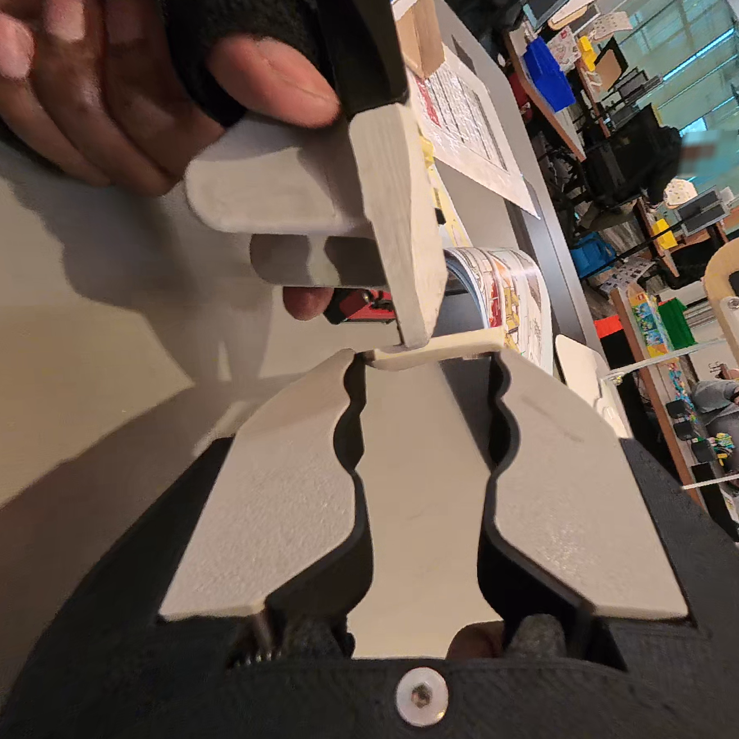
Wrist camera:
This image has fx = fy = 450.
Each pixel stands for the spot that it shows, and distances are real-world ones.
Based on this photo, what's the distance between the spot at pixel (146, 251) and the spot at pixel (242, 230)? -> 9.1cm
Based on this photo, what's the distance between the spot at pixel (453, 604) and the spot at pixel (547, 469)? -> 17.7cm
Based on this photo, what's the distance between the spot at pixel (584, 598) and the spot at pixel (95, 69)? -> 17.4cm
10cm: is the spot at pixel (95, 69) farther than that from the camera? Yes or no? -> yes
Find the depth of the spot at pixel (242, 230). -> 11.9cm
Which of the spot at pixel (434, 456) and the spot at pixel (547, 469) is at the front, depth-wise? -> the spot at pixel (547, 469)
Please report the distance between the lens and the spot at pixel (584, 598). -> 5.9cm
